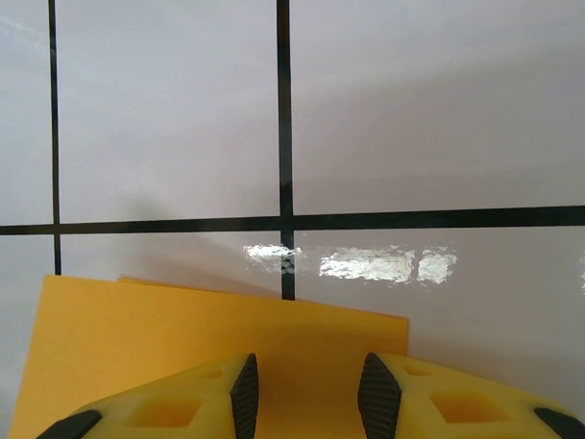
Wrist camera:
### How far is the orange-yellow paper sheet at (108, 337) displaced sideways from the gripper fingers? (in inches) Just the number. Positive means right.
-2.7

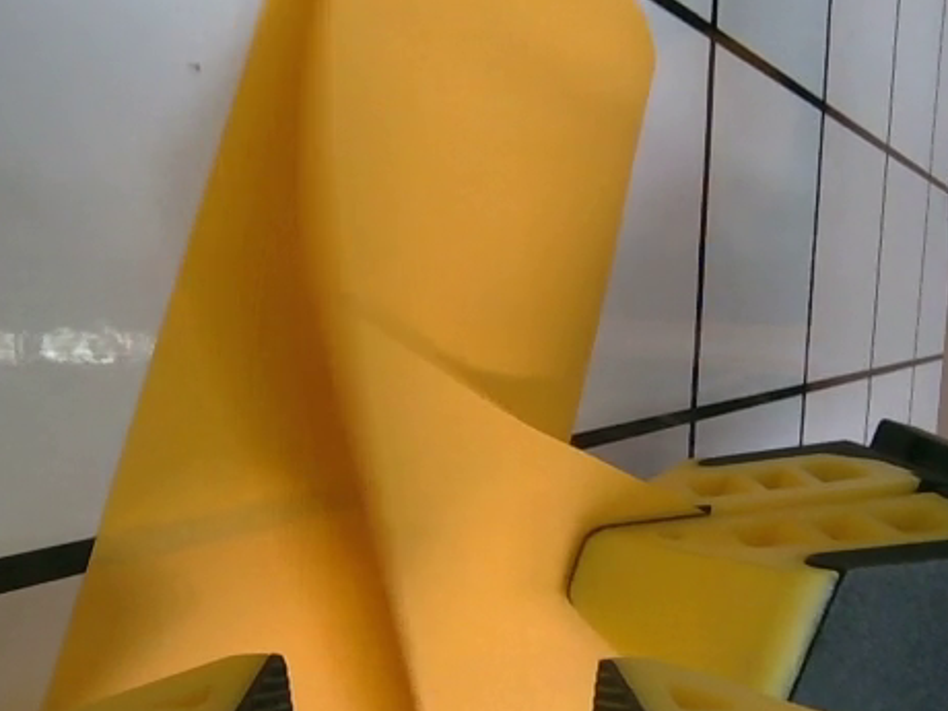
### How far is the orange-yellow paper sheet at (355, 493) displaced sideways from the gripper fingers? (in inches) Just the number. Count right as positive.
-0.5

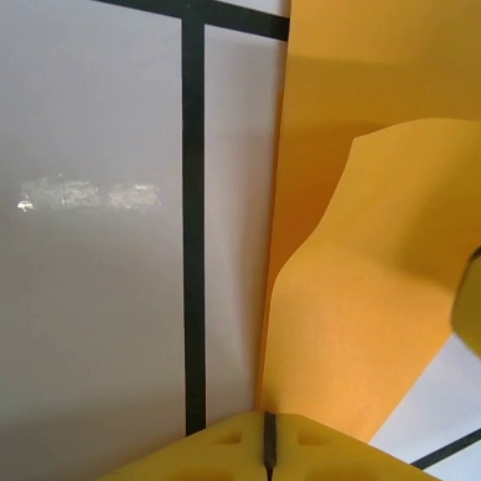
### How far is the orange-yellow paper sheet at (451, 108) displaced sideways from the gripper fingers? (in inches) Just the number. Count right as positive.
1.6

